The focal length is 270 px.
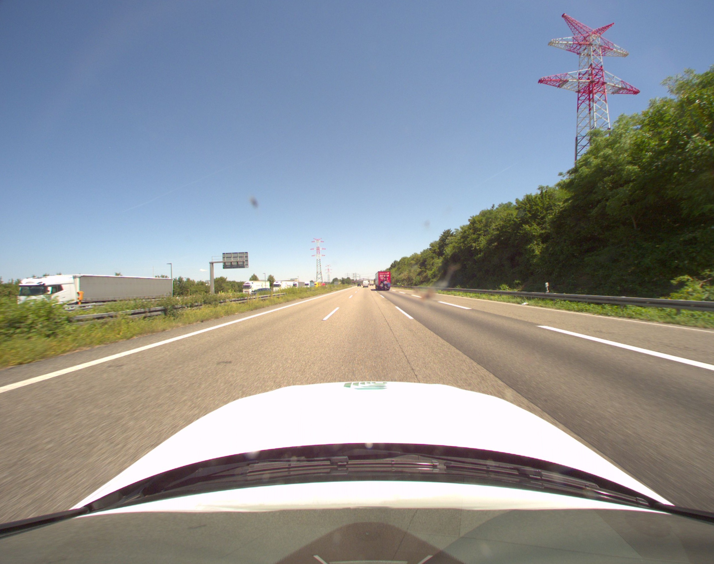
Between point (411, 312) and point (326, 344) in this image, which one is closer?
point (326, 344)

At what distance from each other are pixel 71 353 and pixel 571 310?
18006 mm

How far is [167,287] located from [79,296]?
1540 centimetres

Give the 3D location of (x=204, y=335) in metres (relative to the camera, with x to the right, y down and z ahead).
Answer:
(-4.96, 1.70, 8.42)

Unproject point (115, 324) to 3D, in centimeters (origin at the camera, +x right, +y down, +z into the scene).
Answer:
(-749, 133, 811)

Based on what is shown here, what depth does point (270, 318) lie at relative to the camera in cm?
1213

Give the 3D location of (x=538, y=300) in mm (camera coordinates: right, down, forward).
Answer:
(10522, 1210, 15972)

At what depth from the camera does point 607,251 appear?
1668 cm

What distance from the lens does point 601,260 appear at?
17.0 metres

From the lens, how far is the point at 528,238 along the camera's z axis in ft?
82.9

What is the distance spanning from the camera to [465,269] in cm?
3889

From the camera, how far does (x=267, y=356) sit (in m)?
5.67

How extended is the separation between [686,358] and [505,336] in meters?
3.16

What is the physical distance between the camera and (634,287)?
13.9 metres

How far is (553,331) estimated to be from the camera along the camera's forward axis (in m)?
7.68

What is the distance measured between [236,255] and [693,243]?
179 feet

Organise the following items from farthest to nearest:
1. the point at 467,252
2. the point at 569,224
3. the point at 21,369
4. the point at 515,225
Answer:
1. the point at 467,252
2. the point at 515,225
3. the point at 569,224
4. the point at 21,369

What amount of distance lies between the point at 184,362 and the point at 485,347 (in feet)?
20.9

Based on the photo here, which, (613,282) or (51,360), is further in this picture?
(613,282)

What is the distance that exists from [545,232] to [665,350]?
21.8 m

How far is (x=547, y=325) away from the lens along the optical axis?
891 cm

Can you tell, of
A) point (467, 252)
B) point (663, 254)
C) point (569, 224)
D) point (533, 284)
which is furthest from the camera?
point (467, 252)

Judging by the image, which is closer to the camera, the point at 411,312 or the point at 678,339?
the point at 678,339
